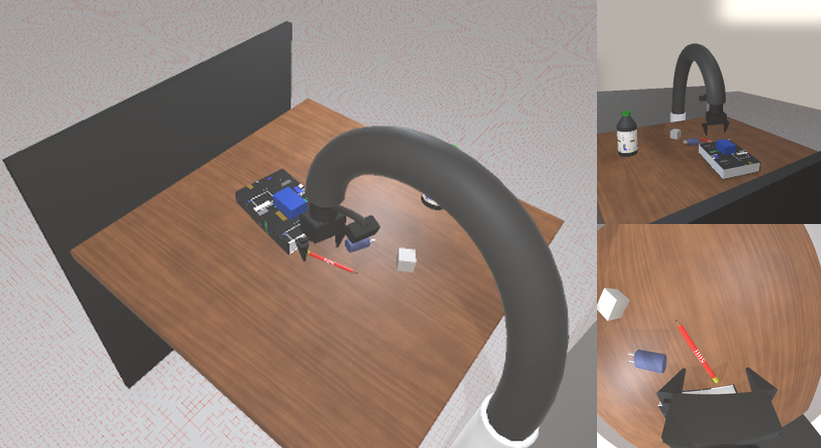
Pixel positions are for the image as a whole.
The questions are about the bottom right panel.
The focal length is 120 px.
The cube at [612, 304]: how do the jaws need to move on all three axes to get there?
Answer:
left 13.6 centimeters, up 9.0 centimeters, forward 0.6 centimeters
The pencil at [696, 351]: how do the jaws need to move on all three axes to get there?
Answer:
left 2.7 centimeters, up 0.9 centimeters, forward 3.0 centimeters
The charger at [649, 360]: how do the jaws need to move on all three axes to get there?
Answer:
left 9.3 centimeters, up 0.5 centimeters, forward 0.7 centimeters
